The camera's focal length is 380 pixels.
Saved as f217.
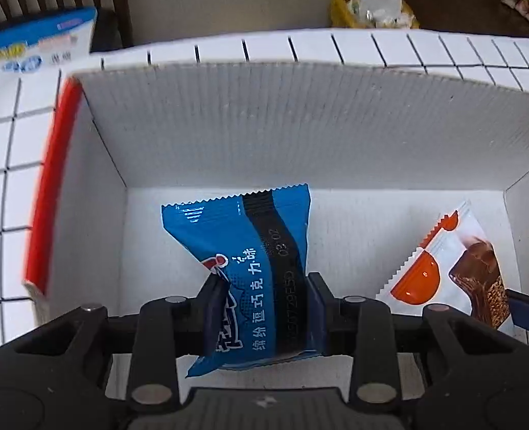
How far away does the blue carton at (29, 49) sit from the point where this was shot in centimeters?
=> 63.4 centimeters
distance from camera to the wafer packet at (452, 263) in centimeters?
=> 15.9 centimeters
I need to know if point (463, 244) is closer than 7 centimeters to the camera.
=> no
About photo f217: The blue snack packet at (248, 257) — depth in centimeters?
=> 13.6 centimeters
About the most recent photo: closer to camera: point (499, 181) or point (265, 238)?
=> point (265, 238)
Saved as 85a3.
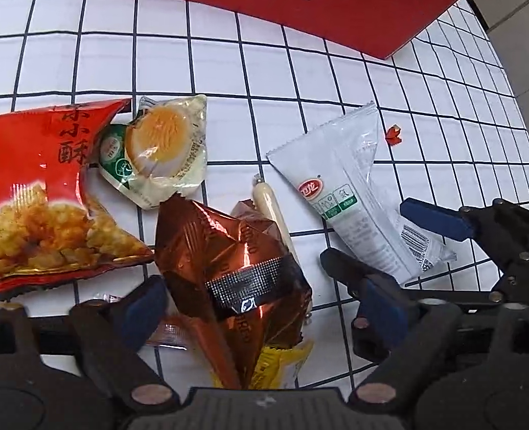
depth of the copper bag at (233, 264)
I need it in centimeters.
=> 14.3 centimeters
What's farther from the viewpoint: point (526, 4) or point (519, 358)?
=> point (526, 4)
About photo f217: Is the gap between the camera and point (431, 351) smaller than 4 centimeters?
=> no
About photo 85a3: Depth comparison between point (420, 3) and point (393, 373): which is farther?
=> point (420, 3)
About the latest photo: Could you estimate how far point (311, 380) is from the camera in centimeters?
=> 21.4 centimeters
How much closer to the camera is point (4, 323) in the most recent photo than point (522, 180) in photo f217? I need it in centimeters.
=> 14.9 centimeters
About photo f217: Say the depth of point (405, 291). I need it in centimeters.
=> 15.5 centimeters
